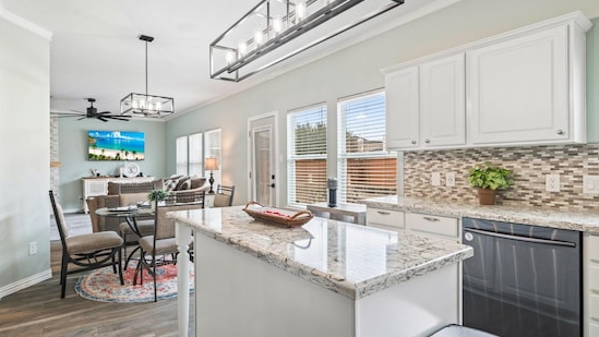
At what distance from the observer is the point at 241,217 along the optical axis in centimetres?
192

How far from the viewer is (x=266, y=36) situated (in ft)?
6.68

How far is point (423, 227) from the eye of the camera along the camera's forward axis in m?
2.59

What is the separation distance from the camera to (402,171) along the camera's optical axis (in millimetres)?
3430

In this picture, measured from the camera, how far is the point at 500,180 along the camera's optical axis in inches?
102

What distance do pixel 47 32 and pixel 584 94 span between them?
482cm

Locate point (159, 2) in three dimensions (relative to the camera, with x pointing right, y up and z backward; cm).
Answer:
(-125, 148, -296)

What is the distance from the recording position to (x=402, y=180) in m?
3.43

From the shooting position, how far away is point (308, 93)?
15.2ft

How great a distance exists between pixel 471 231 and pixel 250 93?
176 inches

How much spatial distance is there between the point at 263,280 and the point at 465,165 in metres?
2.33

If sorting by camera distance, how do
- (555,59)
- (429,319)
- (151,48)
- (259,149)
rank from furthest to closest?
(259,149)
(151,48)
(555,59)
(429,319)

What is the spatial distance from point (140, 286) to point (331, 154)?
8.52 feet

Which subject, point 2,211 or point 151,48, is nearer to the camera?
point 2,211

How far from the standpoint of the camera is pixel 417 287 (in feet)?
3.72

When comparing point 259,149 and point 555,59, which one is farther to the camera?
point 259,149

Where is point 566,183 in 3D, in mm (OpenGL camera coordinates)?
(1822, -104, -2413)

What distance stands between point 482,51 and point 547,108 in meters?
0.60

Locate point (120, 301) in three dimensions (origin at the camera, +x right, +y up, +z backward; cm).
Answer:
(-161, -119, -298)

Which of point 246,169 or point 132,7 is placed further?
point 246,169

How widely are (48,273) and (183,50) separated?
2963 millimetres

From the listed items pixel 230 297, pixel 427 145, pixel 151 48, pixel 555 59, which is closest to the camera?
pixel 230 297

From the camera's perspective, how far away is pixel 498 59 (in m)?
2.46
